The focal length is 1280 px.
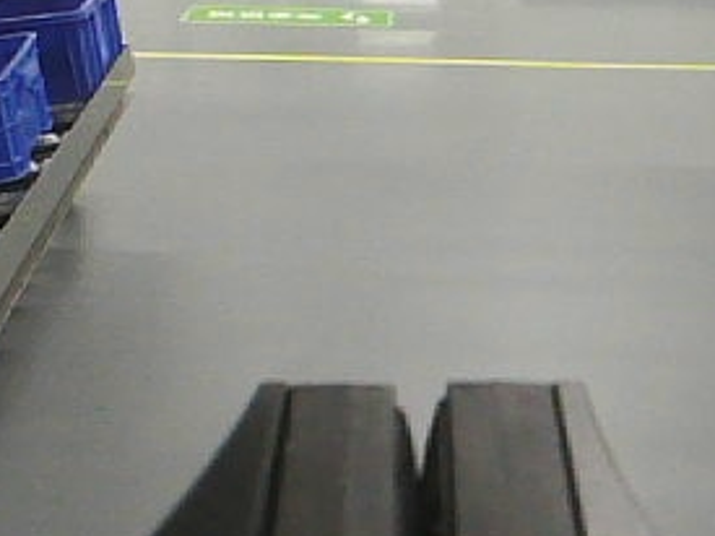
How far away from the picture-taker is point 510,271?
8.275 feet

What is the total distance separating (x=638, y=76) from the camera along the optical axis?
387.1 centimetres

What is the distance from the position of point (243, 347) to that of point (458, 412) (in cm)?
213.7

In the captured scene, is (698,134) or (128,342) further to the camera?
(698,134)

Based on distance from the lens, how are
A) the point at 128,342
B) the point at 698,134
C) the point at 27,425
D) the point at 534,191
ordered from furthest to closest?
the point at 698,134, the point at 534,191, the point at 128,342, the point at 27,425

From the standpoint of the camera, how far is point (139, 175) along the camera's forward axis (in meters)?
3.018

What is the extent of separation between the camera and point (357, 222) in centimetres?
276.5

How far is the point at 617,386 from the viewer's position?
6.944 feet

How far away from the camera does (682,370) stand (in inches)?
85.23

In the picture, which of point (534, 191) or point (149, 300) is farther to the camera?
point (534, 191)

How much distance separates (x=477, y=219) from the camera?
277.2cm

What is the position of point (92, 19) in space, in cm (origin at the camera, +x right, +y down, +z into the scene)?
(-49.6, -46.3, 237.5)

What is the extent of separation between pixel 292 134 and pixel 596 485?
128.20 inches

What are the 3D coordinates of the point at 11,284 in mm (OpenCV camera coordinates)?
(-454, 20, 1725)

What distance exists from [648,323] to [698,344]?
100 millimetres

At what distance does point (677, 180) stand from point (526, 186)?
0.364 m

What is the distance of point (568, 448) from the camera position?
0.340 ft

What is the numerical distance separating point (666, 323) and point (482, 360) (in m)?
0.373

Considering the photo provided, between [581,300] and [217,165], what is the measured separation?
1.056m

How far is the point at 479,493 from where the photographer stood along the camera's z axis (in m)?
0.098

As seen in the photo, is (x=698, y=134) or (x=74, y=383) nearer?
(x=74, y=383)

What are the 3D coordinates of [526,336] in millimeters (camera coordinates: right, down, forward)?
(297, 120, 2272)

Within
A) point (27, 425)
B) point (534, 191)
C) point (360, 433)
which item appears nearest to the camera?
point (360, 433)
